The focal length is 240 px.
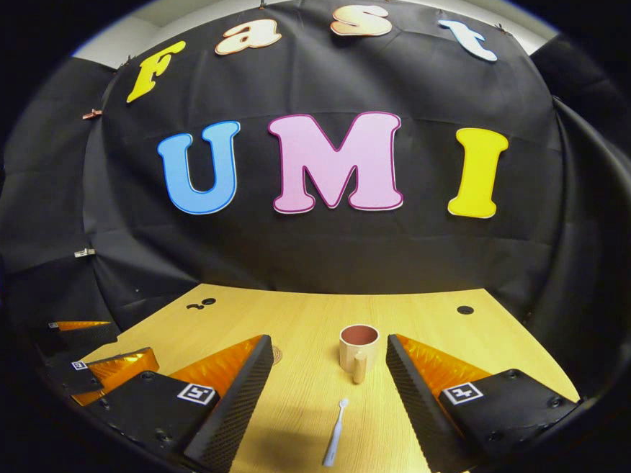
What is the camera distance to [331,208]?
0.651 m

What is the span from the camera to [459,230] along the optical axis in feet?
1.998

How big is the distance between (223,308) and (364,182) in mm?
634

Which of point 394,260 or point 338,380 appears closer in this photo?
point 338,380

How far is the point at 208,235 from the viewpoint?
0.758 metres

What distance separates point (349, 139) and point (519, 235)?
0.666 m

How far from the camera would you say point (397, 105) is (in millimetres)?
512

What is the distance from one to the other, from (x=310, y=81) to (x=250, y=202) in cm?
44.6

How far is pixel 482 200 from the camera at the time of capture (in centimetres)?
56.0

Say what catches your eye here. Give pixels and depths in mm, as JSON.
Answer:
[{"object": "cup", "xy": [359, 347], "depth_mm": 370}]

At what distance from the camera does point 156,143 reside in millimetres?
609

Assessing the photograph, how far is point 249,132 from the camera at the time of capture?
0.586 metres

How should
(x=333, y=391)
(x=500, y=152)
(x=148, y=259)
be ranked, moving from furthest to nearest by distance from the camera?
(x=148, y=259) → (x=500, y=152) → (x=333, y=391)

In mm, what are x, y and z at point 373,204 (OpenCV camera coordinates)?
(162, -103, 629)

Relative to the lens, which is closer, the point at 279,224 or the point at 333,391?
the point at 333,391

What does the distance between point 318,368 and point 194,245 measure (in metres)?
0.655

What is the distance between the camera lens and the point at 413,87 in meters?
0.475

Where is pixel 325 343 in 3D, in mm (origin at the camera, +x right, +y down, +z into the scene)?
(22, 297, 514)
